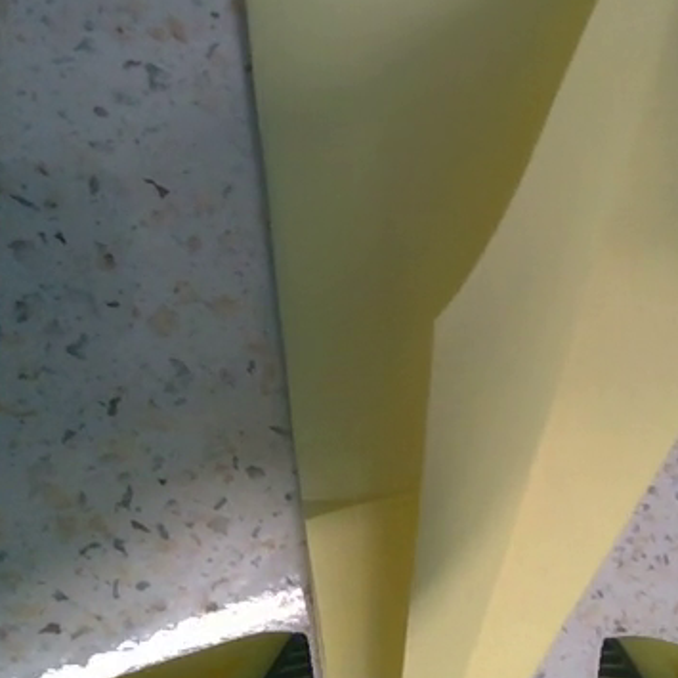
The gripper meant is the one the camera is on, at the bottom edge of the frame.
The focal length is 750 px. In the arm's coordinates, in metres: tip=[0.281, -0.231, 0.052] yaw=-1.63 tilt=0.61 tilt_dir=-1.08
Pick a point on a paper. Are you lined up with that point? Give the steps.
Paper: at (480, 102)
Where the gripper would land if lowered straight down: (330, 558)
Offset right in the picture ~ 0.029 m
Offset up in the picture ~ 0.078 m
Picture right, in the arm's axes = (cos(yaw), sin(yaw)) = (cos(-1.63), sin(-1.63)) = (-0.059, -0.998)
Picture up, in the arm's axes = (-sin(yaw), cos(yaw)) = (0.998, -0.059)
Move = offset right * picture right + offset up * picture up = 0.029 * (-0.059, -0.998) + 0.078 * (0.998, -0.059) = (0.076, -0.034) m
Goal = tip + move = (0.281, -0.231) + (0.076, -0.034) = (0.357, -0.265) m
Length of the move = sqrt(0.076**2 + (-0.034)**2) = 0.083 m
Lined up (within 0.02 m)? 0.083 >= 0.02, so no
